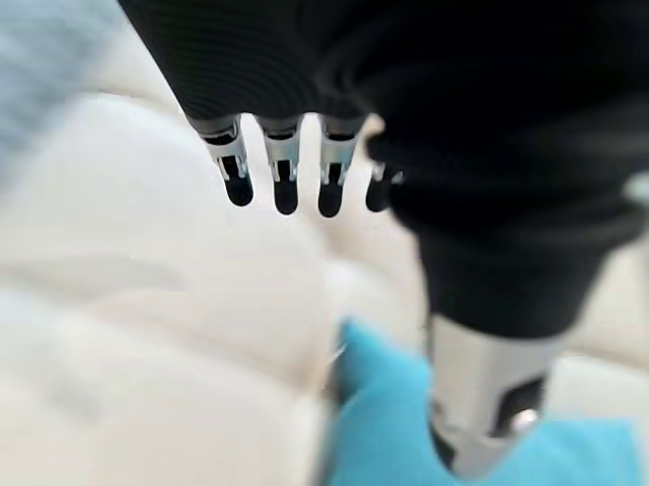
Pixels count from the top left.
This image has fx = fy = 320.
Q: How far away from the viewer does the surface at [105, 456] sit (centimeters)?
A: 20.0 cm
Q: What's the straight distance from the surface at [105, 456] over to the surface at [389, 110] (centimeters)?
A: 25.7 cm
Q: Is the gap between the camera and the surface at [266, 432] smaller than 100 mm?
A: No
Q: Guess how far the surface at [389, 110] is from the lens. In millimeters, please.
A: 55 mm
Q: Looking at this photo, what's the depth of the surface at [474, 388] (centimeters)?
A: 6.8 cm
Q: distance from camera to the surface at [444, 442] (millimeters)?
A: 84 mm
